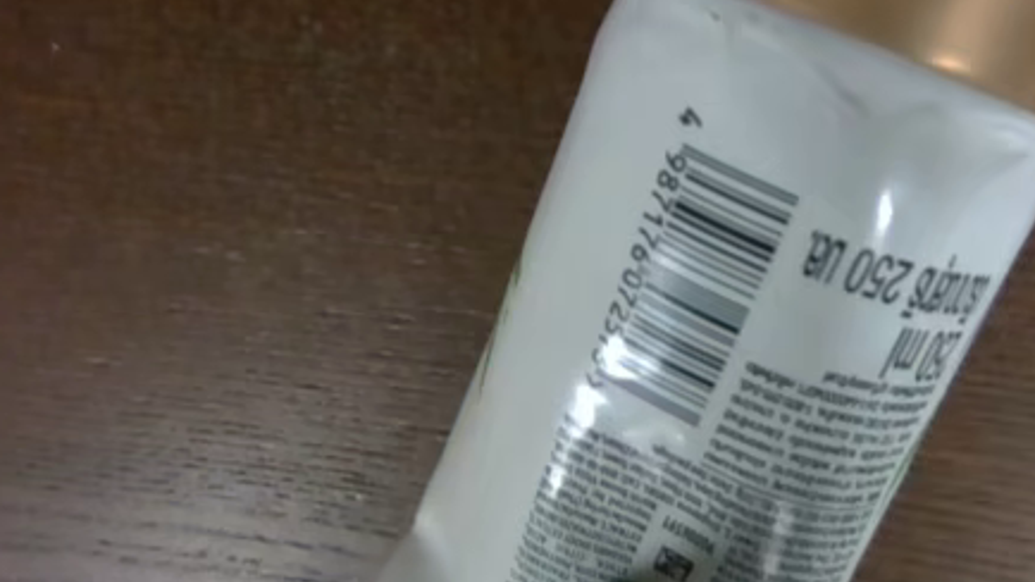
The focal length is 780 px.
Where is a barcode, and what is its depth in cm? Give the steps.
Pixel: (730, 211)
Edge pixels: (646, 401), (741, 172)
Span in pixels = √((741 − 646)² + (401 − 172)²) = 248 px
Real span ≈ 2.6 cm
Distance from the camera = focal length × real span / span in pixels = 780 × 2.6 / 248 = 8.2 cm
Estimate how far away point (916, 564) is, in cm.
12.2
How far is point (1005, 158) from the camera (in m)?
0.075
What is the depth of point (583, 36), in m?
0.117
